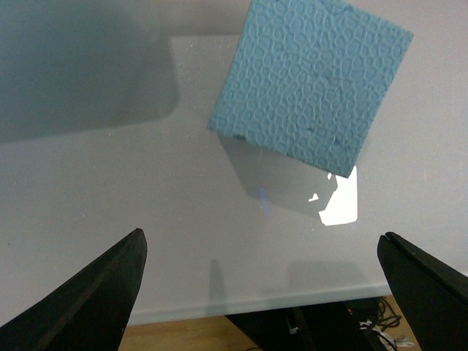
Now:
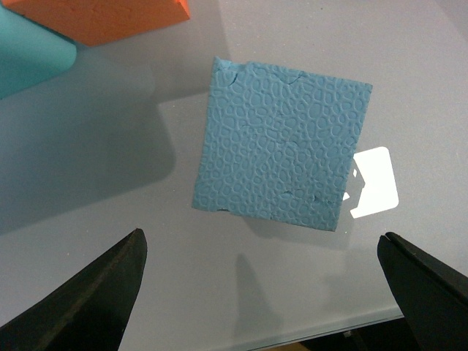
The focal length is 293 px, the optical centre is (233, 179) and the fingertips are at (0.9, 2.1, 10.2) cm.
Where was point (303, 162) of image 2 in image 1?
[331, 101]
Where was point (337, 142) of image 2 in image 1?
[368, 86]
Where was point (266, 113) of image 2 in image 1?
[304, 41]
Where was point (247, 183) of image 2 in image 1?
[270, 112]
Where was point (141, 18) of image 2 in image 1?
out of view
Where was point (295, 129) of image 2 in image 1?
[329, 64]
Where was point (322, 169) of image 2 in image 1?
[349, 111]
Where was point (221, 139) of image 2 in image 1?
[252, 59]
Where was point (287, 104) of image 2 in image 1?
[327, 36]
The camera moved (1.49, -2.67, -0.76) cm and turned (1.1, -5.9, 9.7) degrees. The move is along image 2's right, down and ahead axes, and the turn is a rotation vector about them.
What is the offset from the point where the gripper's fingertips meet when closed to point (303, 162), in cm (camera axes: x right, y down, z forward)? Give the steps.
In image 1: (331, 101)
Lens distortion: small
Without the rotation = (331, 101) rotated by (-1.1, 5.9, -9.7) degrees = (350, 86)
Shift in y = 86 - 162 = -76 px
Pixels from centre = 86 - 179 = -93 px
Depth = (focal length * move down - pixels from centre * move ahead) / shift = (293 * (-2.67) - (-93) * (-0.76)) / (-76) = (-782.31 - 70.68) / (-76) = -852.99 / (-76) = 11.2 cm
Right of the camera = (x - centre x) * depth / focal length = (303 - 233) * 11.2 / 293 = 2.7 cm
Down from the camera = (y - centre y) * depth / focal length = (162 - 179) * 11.2 / 293 = -0.6 cm
Offset = (right, down, depth) - fingertips = (2.7, -0.6, 11.2) - (0.9, 2.1, 10.2) = (1.8, -2.7, 1.0) cm
Between the fingers? no
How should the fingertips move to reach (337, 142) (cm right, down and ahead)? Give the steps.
In image 1: (368, 86)
Lens distortion: small
Without the rotation = (368, 86) rotated by (-1.1, 5.9, -9.7) degrees = (387, 63)
Shift in y = 63 - 142 = -79 px
Pixels from centre = 63 - 179 = -116 px
Depth = (focal length * move down - pixels from centre * move ahead) / shift = (293 * (-2.67) - (-116) * (-0.76)) / (-79) = (-782.31 - 88.16) / (-79) = -870.47 / (-79) = 11.0 cm
Right of the camera = (x - centre x) * depth / focal length = (337 - 233) * 11.0 / 293 = 3.9 cm
Down from the camera = (y - centre y) * depth / focal length = (142 - 179) * 11.0 / 293 = -1.4 cm
Offset = (right, down, depth) - fingertips = (3.9, -1.4, 11.0) - (0.9, 2.1, 10.2) = (3.0, -3.5, 0.8) cm
Between the fingers? no
